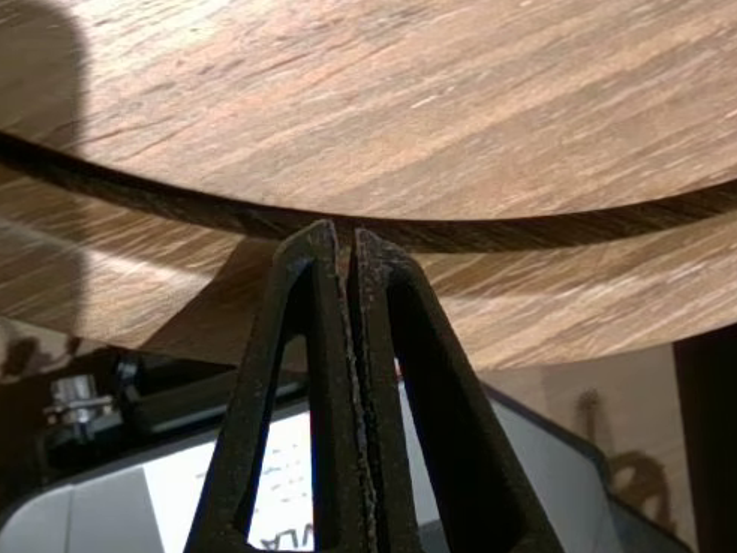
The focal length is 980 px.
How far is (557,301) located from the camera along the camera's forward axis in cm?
14.5

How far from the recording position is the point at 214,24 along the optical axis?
0.408ft

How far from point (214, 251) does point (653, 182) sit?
0.071 meters

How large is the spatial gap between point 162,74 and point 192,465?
1.283 ft

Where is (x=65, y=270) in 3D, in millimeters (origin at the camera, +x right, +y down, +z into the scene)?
(-38, -1, 120)

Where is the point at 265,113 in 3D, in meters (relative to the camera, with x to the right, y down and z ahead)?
(-0.014, -0.022, 0.130)

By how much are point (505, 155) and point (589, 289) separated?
0.023 metres

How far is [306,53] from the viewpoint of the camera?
130 mm

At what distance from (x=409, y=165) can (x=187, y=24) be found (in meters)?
0.037

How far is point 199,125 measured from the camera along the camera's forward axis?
0.416 feet

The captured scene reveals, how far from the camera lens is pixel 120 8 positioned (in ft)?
0.390

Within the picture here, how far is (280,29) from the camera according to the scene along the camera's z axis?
0.128 metres

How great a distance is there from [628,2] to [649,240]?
1.39 inches

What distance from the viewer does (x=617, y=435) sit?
3.050ft

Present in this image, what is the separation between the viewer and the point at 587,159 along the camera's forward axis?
15.1 cm

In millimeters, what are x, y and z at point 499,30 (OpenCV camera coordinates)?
(18, -34, 141)

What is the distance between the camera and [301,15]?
129 mm

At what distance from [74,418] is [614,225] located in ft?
1.370
